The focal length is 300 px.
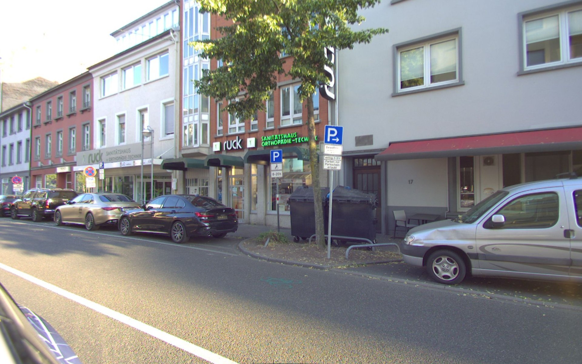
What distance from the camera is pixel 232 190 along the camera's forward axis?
46.2 feet

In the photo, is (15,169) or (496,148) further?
(15,169)

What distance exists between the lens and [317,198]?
291 inches

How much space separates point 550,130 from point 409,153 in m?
3.45

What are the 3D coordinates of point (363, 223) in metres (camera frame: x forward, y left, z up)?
(7.83, -1.99, -1.07)

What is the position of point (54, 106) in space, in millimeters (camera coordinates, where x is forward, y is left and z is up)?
(25459, 19527, 6095)

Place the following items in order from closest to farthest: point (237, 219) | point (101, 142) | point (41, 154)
point (237, 219) → point (101, 142) → point (41, 154)

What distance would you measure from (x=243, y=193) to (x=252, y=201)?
55 centimetres

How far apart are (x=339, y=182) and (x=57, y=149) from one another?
25.2 m

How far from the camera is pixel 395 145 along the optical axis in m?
9.58

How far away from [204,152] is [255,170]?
285 centimetres

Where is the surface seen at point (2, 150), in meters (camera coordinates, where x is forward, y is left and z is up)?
(32.69, 30.65, 3.19)

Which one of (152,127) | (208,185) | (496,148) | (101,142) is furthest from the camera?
(101,142)

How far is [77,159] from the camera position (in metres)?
20.0

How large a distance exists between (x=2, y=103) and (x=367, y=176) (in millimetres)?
41717

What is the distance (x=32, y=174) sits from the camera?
27.6 m

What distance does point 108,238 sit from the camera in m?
9.83

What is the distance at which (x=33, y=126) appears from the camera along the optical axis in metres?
28.0

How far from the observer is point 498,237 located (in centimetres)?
458

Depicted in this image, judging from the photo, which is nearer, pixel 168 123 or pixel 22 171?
pixel 168 123

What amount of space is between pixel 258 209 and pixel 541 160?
9.46 metres

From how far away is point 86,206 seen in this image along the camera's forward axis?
1219cm
